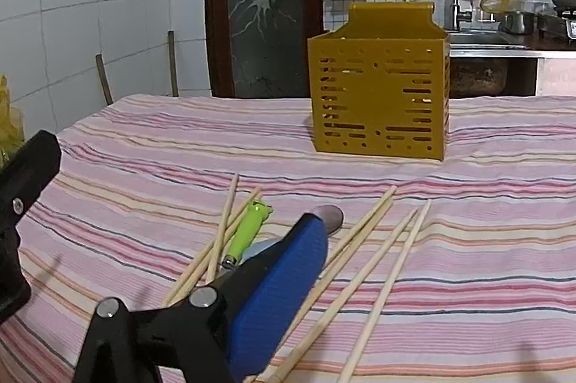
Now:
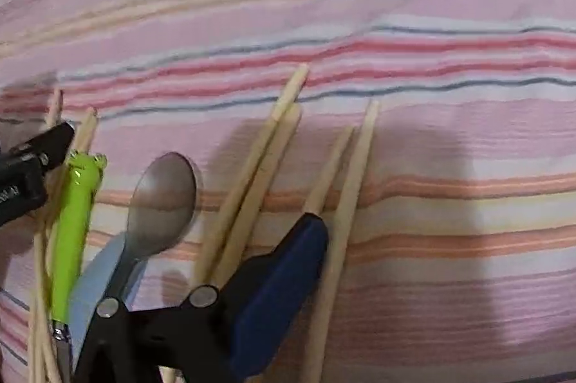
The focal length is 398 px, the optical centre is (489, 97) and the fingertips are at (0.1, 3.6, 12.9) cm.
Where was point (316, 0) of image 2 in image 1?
[397, 166]
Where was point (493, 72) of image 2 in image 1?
[482, 193]
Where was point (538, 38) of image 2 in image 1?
[503, 182]
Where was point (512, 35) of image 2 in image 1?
[492, 182]
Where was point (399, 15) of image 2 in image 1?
[439, 173]
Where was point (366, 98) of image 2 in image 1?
[424, 200]
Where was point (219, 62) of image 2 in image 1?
[346, 182]
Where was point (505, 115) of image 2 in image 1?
[486, 207]
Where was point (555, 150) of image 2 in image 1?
[507, 218]
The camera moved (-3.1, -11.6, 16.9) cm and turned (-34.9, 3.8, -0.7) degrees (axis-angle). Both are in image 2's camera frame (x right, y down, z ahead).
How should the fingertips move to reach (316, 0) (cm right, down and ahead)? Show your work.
Match in image 1: (397, 166)
Lens distortion: too large to triangulate
Estimated depth ~ 18.4 cm
Right of the camera ~ -8.7 cm
Down from the camera ~ -4.9 cm
Offset = (right, down, depth) - fingertips = (-8.7, -4.9, 18.4) - (0.1, 3.6, 12.9) = (-8.8, -8.5, 5.5) cm
Between the fingers? no
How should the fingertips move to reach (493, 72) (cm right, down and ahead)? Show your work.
Match in image 1: (482, 193)
Lens distortion: small
With the camera's turn undone = (482, 193) rotated by (34.9, -3.8, 0.7) degrees = (454, -59)
Disparity in y = -59 - 72 = -131 px
Pixels from centre = -59 - 97 = -156 px
Depth = (focal length * move down - pixels from centre * move ahead) / disparity = (398 * (-11.6) - (-156) * 16.9) / (-131) = (-4616.8 - (-2636.4)) / (-131) = -1980.4 / (-131) = 15.1 cm
Right of the camera = (x - centre x) * depth / focal length = (493 - 489) * 15.1 / 398 = 0.2 cm
Down from the camera = (y - centre y) * depth / focal length = (72 - 97) * 15.1 / 398 = -0.9 cm
Offset = (right, down, depth) - fingertips = (0.2, -0.9, 15.1) - (0.1, 3.6, 12.9) = (0.1, -4.5, 2.2) cm
Between the fingers? no
